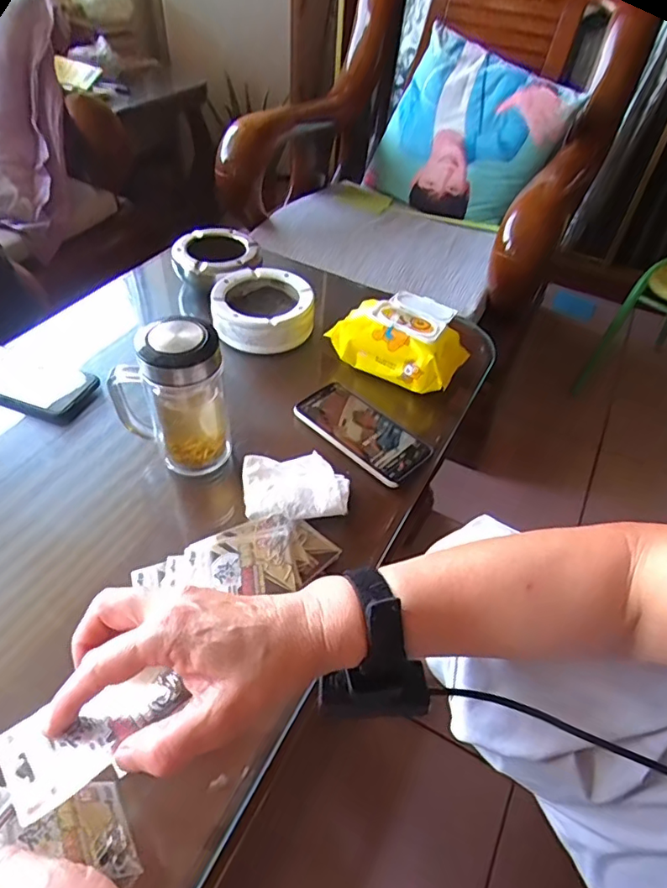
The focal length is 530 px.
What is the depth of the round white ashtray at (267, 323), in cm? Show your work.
Opposite edges: (210, 309), (315, 309)
True size ≈ 15.0 cm
Size in pixels = 315 − 210 = 105 px
Depth = focal length × true size ÷ size in pixels = 530 × 15.0 ÷ 105 = 75.7 cm
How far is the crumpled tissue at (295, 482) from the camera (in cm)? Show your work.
Opposite edges: (243, 489), (349, 484)
True size ≈ 11.2 cm
Size in pixels = √((349 − 243)² + (489 − 484)²) = 106 px
Depth = focal length × true size ÷ size in pixels = 530 × 11.2 ÷ 106 = 56.0 cm
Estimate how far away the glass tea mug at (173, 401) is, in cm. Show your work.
Opposite edges: (179, 316), (180, 475)
True size ≈ 16.1 cm
Size in pixels = √((180 − 179)² + (475 − 316)²) = 159 px
Depth = focal length × true size ÷ size in pixels = 530 × 16.1 ÷ 159 = 53.7 cm
